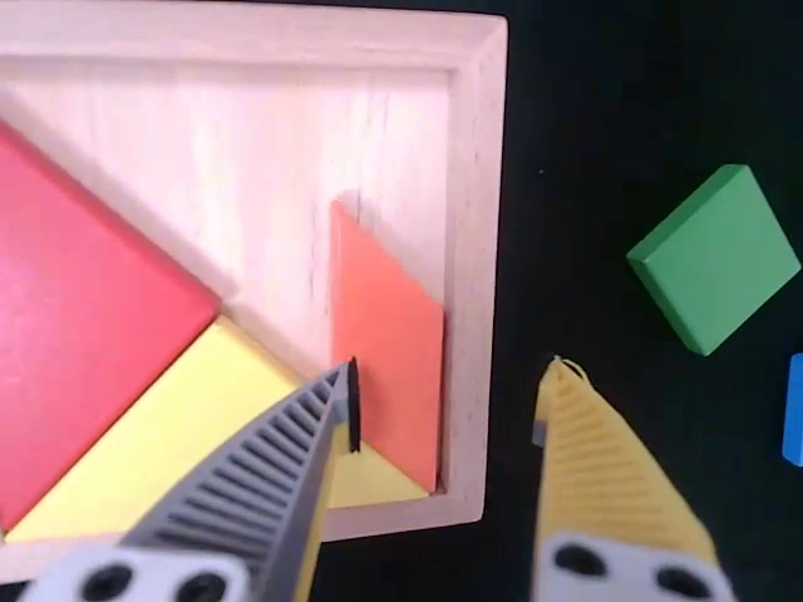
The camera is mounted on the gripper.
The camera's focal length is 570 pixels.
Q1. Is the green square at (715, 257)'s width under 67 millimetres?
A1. yes

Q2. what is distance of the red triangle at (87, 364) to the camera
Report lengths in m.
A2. 0.123 metres

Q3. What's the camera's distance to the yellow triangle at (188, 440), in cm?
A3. 13.2 centimetres

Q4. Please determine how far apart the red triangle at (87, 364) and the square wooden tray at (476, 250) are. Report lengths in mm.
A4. 90 millimetres

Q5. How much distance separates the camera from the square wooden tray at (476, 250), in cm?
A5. 13.5 centimetres

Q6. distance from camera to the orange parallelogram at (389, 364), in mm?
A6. 139 millimetres

